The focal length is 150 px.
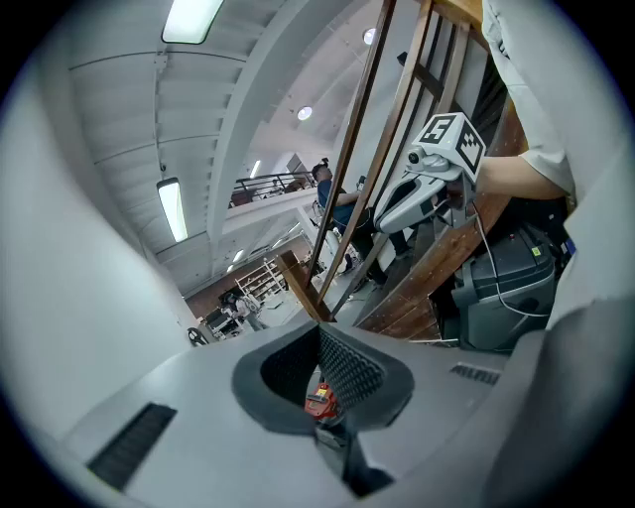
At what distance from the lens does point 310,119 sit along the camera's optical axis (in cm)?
464.5

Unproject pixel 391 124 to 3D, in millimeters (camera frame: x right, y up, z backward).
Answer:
(317, 546, -495)

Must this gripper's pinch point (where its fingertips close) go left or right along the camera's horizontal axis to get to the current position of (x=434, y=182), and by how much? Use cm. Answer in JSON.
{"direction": "right", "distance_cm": 14.3}

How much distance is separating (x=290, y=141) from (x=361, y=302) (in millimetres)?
6131

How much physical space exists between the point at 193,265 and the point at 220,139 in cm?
413.3

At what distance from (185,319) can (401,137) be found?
3.940m

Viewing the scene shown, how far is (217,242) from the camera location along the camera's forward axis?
10.187 feet

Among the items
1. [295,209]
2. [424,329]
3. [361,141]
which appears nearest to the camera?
[424,329]

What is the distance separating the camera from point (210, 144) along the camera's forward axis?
1.125 metres

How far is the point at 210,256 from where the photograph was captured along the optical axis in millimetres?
4076

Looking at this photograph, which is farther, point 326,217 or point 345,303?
point 345,303

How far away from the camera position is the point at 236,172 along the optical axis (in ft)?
4.879

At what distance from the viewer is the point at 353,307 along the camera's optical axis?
7.870 ft

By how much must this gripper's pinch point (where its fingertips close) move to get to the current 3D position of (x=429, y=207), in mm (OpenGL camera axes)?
(137, 109, -55)

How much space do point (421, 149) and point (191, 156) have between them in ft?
6.121

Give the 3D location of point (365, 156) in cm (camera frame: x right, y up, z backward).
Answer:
(69.6, 138.1, -192.5)

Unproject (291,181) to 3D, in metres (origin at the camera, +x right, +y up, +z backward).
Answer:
(-0.955, 2.483, -5.014)

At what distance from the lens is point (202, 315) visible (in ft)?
14.965

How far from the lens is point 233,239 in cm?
423.8

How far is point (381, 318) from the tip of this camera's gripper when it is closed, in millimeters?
1286

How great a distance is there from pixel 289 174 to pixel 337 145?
3183 mm

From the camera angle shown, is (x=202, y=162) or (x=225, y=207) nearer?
(x=202, y=162)

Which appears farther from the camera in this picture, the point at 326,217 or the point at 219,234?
the point at 219,234

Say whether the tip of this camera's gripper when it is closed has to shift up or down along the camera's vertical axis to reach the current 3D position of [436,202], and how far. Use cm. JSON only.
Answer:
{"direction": "up", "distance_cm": 11.7}

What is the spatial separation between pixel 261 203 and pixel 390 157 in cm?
300.2

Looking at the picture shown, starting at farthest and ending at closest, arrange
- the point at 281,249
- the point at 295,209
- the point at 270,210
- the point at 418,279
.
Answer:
1. the point at 281,249
2. the point at 295,209
3. the point at 270,210
4. the point at 418,279

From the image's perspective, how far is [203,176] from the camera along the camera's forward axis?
1439mm
